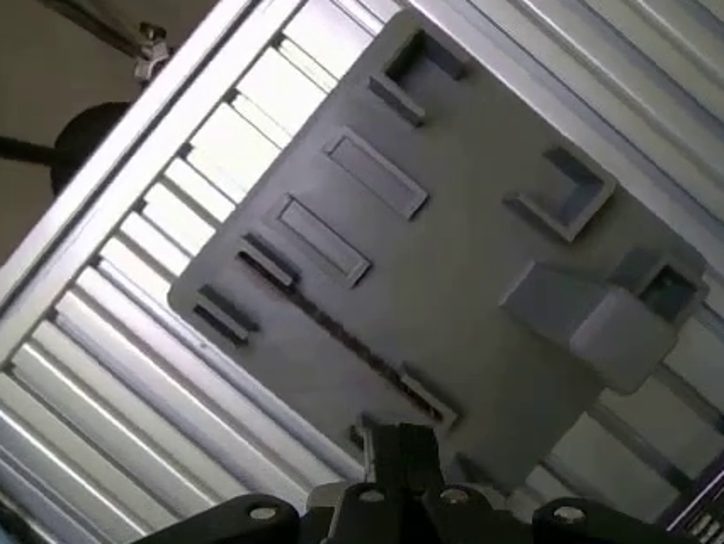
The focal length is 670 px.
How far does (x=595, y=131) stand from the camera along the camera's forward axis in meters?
0.364

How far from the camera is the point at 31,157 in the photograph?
875 millimetres

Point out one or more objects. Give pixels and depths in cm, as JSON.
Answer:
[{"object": "grey holder tray", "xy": [480, 221], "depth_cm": 36.1}]

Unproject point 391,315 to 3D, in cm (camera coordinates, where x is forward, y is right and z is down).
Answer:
(36.5, 1.6, 2.3)

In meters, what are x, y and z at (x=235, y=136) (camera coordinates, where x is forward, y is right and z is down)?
(0.364, -0.069, -0.074)

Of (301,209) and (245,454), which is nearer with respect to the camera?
(301,209)

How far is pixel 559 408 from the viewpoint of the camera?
0.374 metres

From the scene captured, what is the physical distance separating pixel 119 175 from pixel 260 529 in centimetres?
30.0

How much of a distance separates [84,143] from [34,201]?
0.139m

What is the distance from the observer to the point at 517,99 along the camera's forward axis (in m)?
0.357

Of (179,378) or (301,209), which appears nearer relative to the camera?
(301,209)

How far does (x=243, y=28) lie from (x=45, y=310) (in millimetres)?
192

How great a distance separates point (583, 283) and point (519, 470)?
156 mm

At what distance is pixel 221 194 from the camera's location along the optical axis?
0.366 meters

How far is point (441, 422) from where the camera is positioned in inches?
14.12

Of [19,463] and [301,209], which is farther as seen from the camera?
[19,463]

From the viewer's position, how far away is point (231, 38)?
1.182ft

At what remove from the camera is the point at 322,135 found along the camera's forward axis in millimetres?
355
